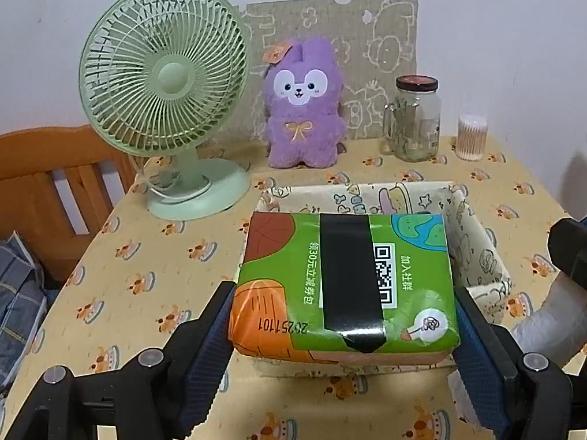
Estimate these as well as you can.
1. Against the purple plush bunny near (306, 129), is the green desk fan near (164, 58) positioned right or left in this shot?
left
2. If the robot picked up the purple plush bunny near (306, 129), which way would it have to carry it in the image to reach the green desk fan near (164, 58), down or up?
up
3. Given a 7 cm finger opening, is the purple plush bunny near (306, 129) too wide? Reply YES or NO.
YES
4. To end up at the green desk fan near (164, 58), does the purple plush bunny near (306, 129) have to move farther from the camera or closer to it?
closer
